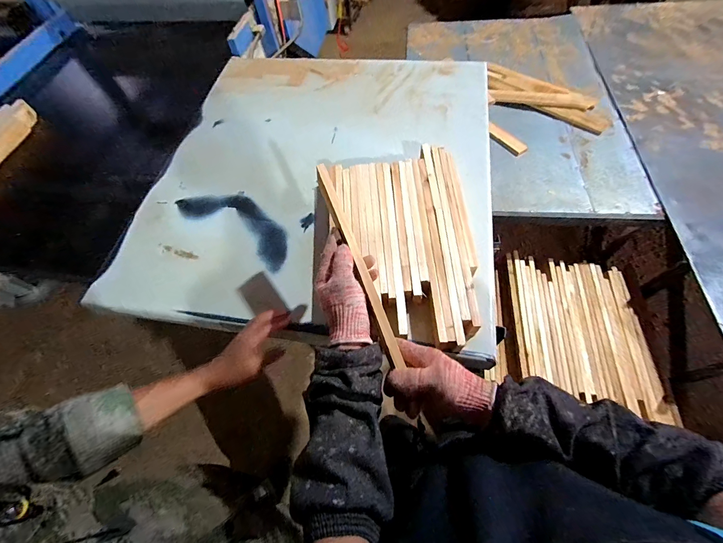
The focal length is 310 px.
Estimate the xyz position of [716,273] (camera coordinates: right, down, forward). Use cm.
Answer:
(92.9, 0.5, 82.0)

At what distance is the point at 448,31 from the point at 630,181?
101.4 centimetres

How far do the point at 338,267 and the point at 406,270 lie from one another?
0.18 m

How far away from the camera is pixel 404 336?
526 millimetres

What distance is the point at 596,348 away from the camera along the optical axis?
2.990ft

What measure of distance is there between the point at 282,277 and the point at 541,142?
1016 millimetres

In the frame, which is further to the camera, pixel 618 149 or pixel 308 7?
pixel 308 7

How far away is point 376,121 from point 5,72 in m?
1.30

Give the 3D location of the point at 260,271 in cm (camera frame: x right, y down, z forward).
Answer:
(-21.3, 0.0, 65.9)

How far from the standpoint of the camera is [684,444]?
0.33 meters

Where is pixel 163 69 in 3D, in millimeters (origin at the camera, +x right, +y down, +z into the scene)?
(-867, -883, 1368)

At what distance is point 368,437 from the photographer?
37.3cm

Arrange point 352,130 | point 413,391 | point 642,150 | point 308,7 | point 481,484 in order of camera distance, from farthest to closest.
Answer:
point 308,7 > point 642,150 > point 352,130 > point 413,391 > point 481,484

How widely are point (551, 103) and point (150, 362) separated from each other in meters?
1.96

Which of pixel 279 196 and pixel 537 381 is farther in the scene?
pixel 279 196

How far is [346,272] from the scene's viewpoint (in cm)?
43.3

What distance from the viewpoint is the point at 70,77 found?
120.7 cm

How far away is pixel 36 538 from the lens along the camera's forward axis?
0.30 meters

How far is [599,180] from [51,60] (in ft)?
6.50

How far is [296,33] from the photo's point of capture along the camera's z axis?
1231 mm

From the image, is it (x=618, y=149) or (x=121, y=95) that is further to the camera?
(x=121, y=95)

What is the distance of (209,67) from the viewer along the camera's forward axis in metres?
1.38

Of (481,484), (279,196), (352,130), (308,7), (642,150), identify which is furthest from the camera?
(308,7)
